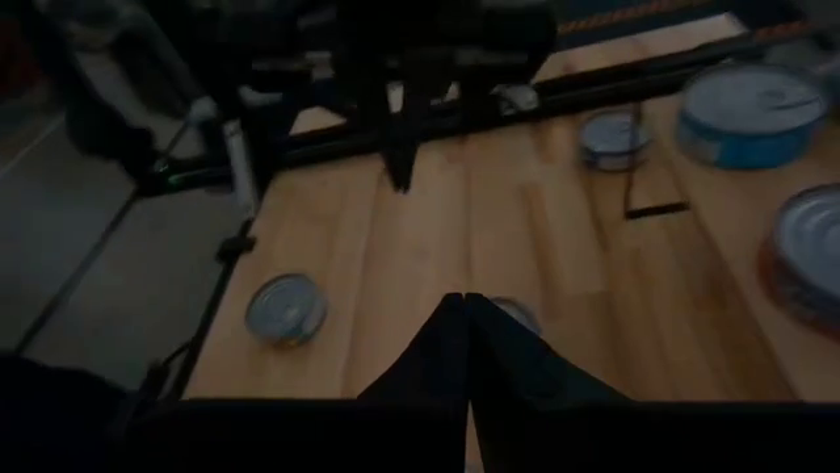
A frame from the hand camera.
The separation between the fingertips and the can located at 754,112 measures 30 centimeters.
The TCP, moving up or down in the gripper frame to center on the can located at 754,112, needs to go 4 centimeters up.
